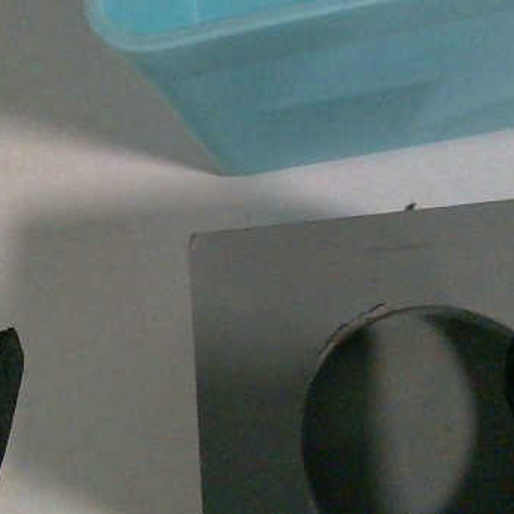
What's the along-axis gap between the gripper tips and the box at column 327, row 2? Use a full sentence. The box at column 327, row 2 lies ahead of the gripper tips, along the gripper axis, by 3.7 cm.
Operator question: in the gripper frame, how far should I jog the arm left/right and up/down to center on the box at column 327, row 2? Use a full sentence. In the gripper frame, pointing the fingers straight at the box at column 327, row 2 calls for a shift of 1.5 cm to the right and 4.8 cm up.
